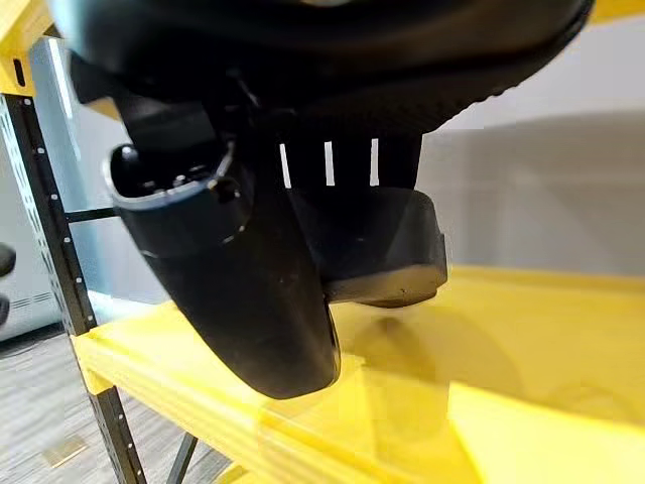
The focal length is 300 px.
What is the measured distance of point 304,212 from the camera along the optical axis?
0.11 metres

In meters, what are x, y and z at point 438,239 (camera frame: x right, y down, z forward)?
(0.044, -0.004, 0.111)

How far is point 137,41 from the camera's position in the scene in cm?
4.7

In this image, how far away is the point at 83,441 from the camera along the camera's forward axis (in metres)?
1.13

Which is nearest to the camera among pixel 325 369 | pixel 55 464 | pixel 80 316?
pixel 325 369

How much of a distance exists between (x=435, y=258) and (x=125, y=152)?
0.09 metres

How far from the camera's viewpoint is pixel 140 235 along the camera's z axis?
0.06 meters

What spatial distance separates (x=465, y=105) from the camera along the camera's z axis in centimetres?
6.3

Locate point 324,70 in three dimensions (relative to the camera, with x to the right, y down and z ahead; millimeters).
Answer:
(1, -31, 52)

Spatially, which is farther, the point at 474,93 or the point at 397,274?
the point at 397,274

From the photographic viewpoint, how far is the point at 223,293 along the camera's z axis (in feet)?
0.22

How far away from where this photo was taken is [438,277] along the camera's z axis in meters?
0.11

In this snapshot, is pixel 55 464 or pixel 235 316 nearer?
pixel 235 316

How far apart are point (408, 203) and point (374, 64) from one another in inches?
2.29

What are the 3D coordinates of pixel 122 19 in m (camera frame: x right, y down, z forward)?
(-0.030, -0.035, 0.045)

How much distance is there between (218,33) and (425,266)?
0.08 m

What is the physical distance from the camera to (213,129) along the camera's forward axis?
0.06 meters

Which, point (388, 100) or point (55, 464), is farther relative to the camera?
point (55, 464)

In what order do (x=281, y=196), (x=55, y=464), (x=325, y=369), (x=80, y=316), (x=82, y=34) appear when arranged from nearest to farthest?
(x=82, y=34) < (x=281, y=196) < (x=325, y=369) < (x=80, y=316) < (x=55, y=464)

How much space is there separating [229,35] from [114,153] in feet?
0.11

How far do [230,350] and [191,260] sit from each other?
0.106 ft

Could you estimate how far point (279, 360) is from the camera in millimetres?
87

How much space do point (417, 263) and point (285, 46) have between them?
2.79 inches
